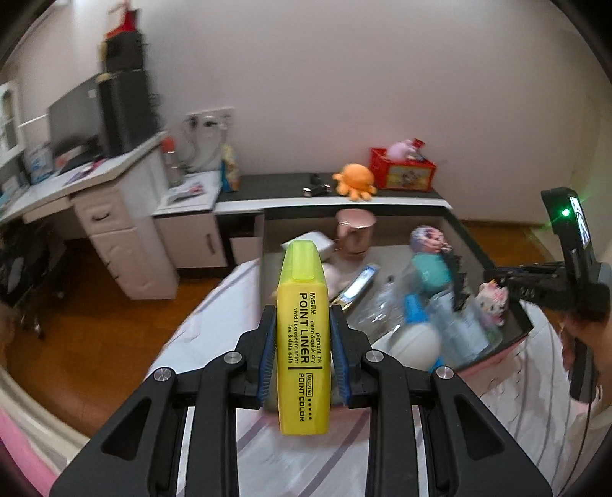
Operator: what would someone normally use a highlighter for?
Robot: it's used to mark important bits of text in a bright color.
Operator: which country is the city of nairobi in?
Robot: nairobi is in kenya.
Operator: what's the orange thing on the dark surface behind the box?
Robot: it's an orange octopus toy.
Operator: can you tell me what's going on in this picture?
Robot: a gripper is holding up a marker in front of a box of assorted items on a bed, with a desk, cabinets and a wooden floor in the background.
Operator: How far is the surface at (x=197, y=125) from where the picture was taken in mm?
Robot: 989mm
Operator: I'd like the distance from the camera to the yellow highlighter near (x=303, y=336). [mm]
Robot: 98mm
